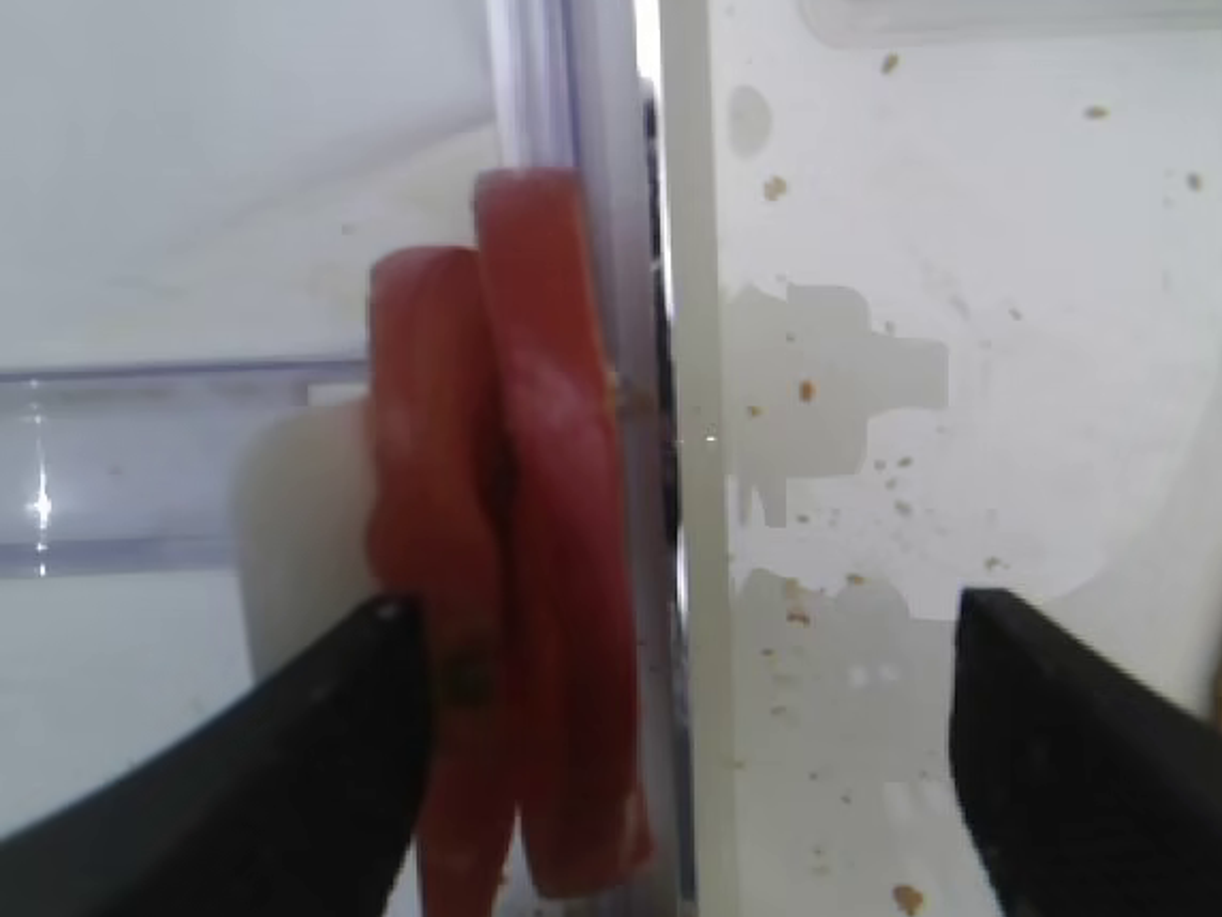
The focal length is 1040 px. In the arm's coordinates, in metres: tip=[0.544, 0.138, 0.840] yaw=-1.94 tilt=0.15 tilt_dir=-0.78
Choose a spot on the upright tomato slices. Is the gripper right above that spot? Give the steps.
Upright tomato slices: pixel (515, 541)
Where the gripper would land: (668, 512)
Offset right in the picture ≈ -0.020 m
Offset up in the picture ≈ 0.016 m (measured parallel to the ground, though from here the point appears below the landing spot)
Picture right, in the arm's axes = (cos(yaw), sin(yaw)) = (cos(-1.94), sin(-1.94)) = (-0.361, -0.933)
Picture up, in the arm's axes = (-sin(yaw), cos(yaw)) = (0.933, -0.361)
Move = offset right · picture right + offset up · picture up = -0.020 · (-0.361, -0.933) + 0.016 · (0.933, -0.361) = (0.022, 0.013) m
New position = tip + move = (0.544, 0.138) + (0.022, 0.013) = (0.566, 0.151) m
Length of the move = √(0.022² + 0.013²) = 0.026 m
Lined up (within 0.02 m)? 0.026 ≥ 0.02, so no
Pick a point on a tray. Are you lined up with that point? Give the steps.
Tray: pixel (962, 390)
Where the gripper would land: (668, 512)
Offset right in the picture ≈ 0.049 m
Offset up in the picture ≈ 0.021 m
Picture right, in the arm's axes = (cos(yaw), sin(yaw)) = (cos(-1.94), sin(-1.94)) = (-0.361, -0.933)
Picture up, in the arm's axes = (-sin(yaw), cos(yaw)) = (0.933, -0.361)
Move = offset right · picture right + offset up · picture up = 0.049 · (-0.361, -0.933) + 0.021 · (0.933, -0.361) = (0.002, -0.053) m
New position = tip + move = (0.544, 0.138) + (0.002, -0.053) = (0.546, 0.085) m
Length of the move = √(0.002² + (-0.053)²) = 0.053 m
Lined up (within 0.02 m)? 0.053 ≥ 0.02, so no
